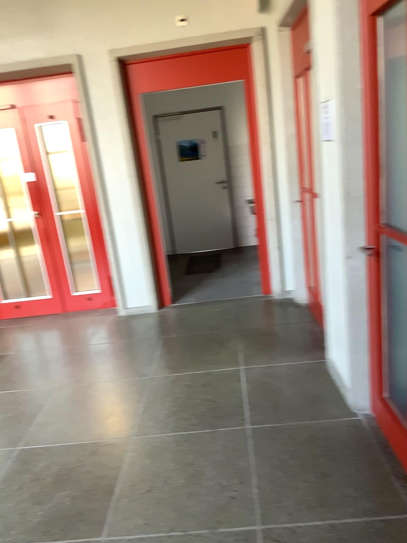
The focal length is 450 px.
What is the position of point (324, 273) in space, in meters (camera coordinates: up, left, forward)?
(-0.06, -0.84, 3.10)

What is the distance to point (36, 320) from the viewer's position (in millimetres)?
4742

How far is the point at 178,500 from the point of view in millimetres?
2082

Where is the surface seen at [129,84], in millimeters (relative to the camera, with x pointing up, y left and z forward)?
(1649, 669, 4102)

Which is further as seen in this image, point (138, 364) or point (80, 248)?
point (80, 248)

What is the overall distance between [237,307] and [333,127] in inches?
91.9

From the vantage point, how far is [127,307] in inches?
180

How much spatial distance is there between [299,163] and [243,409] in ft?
7.25

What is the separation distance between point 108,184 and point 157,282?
1075 millimetres

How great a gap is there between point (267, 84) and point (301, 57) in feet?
1.28

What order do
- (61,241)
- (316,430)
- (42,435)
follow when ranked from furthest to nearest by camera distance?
(61,241), (42,435), (316,430)

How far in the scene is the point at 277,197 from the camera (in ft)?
14.1

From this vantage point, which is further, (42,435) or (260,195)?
(260,195)

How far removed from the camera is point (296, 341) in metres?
3.53

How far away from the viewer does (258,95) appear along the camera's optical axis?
4.03 m

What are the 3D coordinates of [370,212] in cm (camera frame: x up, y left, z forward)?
(25, -78, 207)

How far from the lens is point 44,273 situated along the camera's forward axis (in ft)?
15.8

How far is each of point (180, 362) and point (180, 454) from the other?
3.44 ft

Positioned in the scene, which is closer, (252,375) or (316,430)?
(316,430)

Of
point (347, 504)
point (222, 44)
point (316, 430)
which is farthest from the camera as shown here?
point (222, 44)

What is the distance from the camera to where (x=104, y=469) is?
235 cm

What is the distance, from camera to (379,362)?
233 cm

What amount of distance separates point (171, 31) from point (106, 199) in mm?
1621
